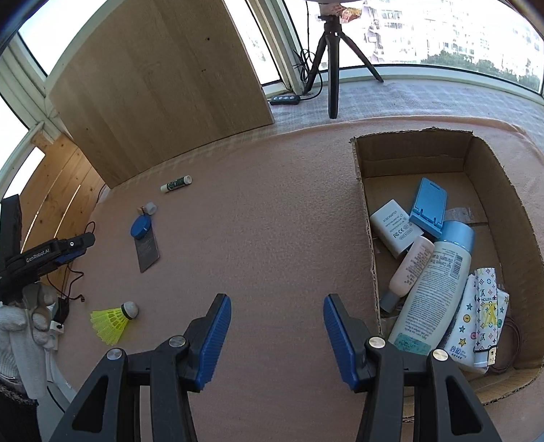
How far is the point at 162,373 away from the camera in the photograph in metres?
0.052

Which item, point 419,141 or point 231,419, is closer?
point 231,419

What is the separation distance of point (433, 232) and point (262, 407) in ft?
0.771

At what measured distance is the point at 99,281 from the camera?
35.9cm

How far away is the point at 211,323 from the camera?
8.6cm

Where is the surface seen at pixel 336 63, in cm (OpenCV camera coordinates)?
(10.7, -27.3, 30.0)

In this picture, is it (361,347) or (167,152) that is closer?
(361,347)

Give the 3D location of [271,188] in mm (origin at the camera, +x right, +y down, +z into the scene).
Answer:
(0, -45, 306)

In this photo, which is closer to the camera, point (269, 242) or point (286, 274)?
point (286, 274)

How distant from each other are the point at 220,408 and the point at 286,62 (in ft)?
1.866

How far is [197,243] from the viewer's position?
0.991ft

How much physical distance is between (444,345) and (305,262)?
0.162m

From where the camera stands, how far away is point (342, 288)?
20.2 centimetres

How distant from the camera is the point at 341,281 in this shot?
0.677 feet

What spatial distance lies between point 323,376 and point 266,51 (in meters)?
0.587

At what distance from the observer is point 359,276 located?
202 mm

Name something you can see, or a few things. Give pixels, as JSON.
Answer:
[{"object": "cardboard box", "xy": [506, 193]}]

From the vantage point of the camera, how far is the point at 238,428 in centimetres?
15.1
